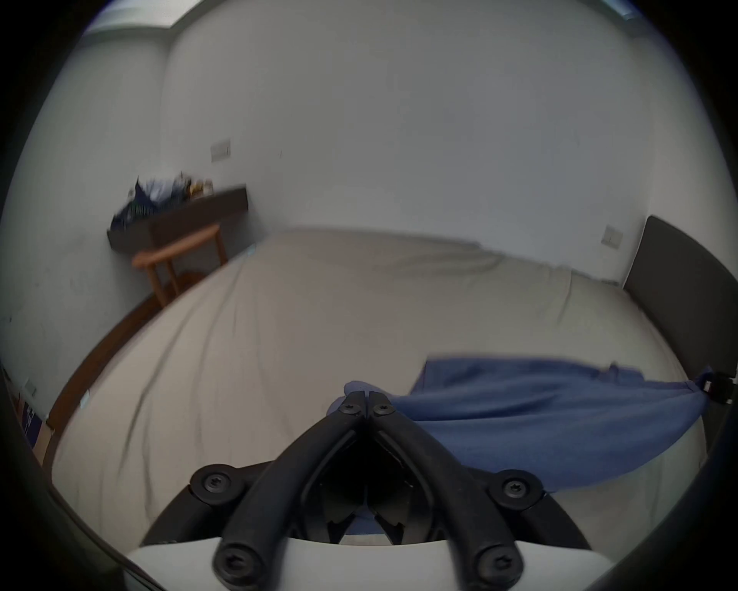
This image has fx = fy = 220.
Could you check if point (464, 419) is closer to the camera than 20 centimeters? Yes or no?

no

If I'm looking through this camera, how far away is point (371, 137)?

76.1 centimeters

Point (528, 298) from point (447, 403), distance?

50.1 centimeters

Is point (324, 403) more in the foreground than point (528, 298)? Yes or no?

yes

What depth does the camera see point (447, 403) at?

29.7 centimeters

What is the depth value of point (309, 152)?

84.6 centimeters

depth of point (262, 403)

29.8 centimeters

